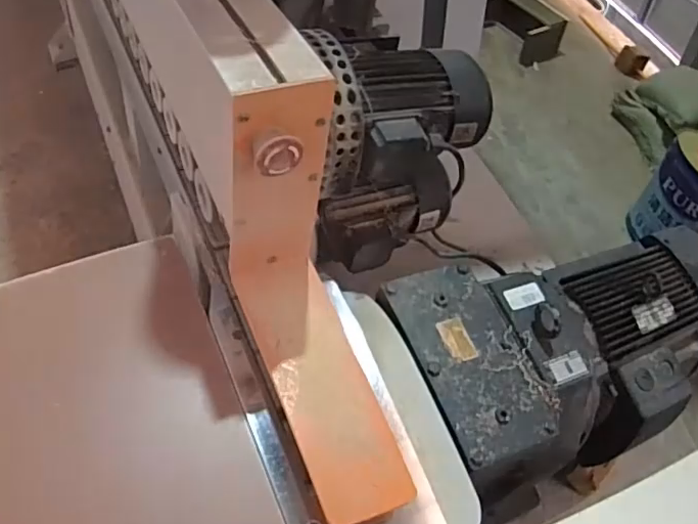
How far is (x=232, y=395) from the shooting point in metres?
0.567

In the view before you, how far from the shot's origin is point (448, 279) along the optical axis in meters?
0.729

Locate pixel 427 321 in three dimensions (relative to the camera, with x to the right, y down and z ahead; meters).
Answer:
(0.085, 0.062, 0.680)

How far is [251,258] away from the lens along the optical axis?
22.15 inches

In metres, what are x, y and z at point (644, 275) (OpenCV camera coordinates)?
(0.419, 0.006, 0.820)

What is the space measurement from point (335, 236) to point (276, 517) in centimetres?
36.8

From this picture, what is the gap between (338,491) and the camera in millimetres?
493

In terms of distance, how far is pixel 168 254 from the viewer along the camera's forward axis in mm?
656

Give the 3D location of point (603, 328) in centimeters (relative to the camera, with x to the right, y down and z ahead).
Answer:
(33.0, 7.3, 76.2)

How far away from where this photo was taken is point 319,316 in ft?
1.931

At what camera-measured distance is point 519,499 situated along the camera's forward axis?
867 millimetres

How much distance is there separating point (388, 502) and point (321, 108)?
1.054 feet

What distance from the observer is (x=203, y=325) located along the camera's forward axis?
1.990 feet

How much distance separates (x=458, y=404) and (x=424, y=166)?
32.6 cm

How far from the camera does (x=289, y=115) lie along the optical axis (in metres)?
0.469
